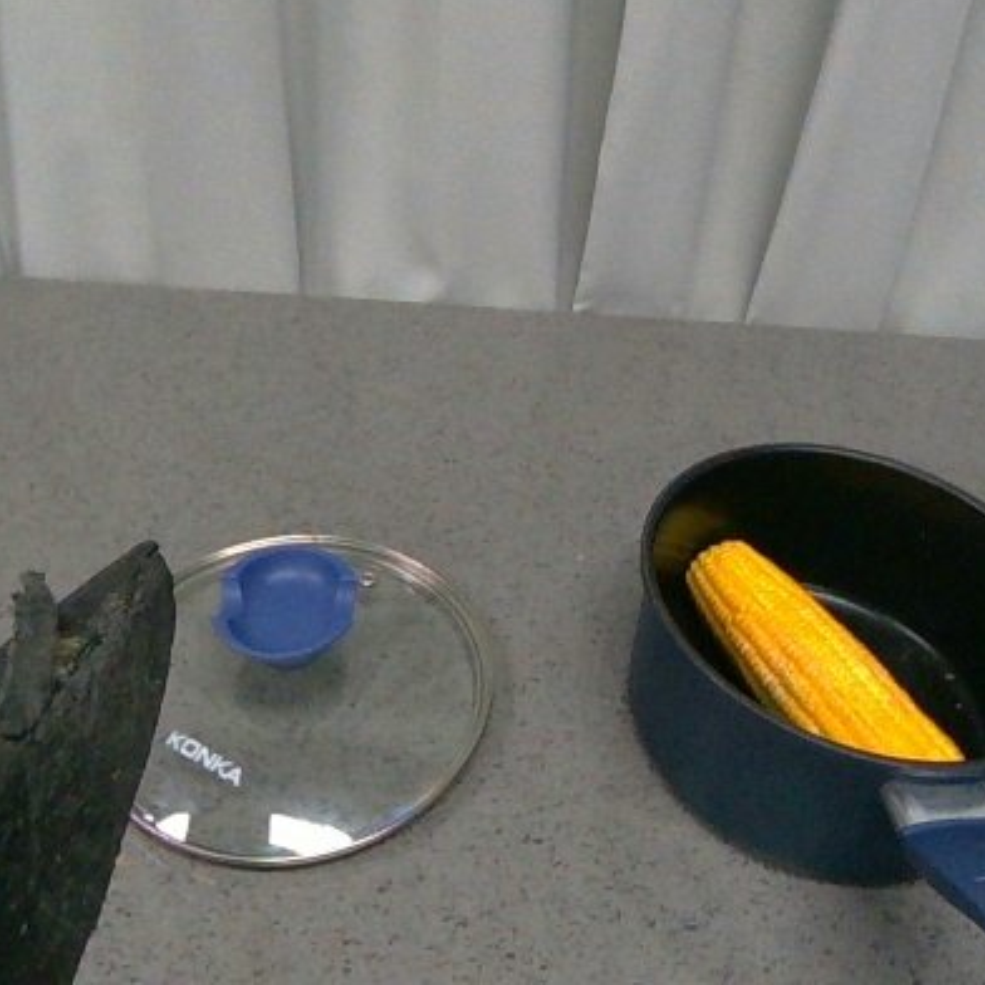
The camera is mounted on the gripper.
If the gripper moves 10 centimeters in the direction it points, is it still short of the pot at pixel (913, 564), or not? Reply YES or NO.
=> YES
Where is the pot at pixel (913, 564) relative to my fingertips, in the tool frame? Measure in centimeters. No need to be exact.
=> right by 18 centimeters / down by 22 centimeters / forward by 27 centimeters
